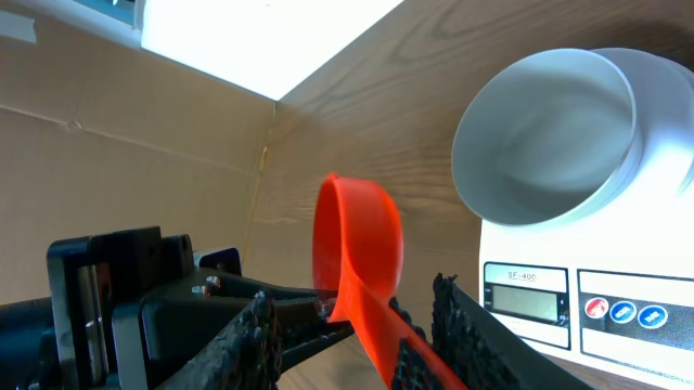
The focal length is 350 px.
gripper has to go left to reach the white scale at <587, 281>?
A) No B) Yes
A
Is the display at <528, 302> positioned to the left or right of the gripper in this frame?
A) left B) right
B
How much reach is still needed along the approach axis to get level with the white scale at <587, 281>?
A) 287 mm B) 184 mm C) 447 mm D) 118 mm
D
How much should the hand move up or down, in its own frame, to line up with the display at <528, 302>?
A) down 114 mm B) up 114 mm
A
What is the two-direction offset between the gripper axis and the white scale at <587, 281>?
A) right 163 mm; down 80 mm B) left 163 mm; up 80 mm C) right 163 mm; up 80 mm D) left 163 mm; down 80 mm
A
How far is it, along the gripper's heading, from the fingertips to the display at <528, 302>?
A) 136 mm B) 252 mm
A
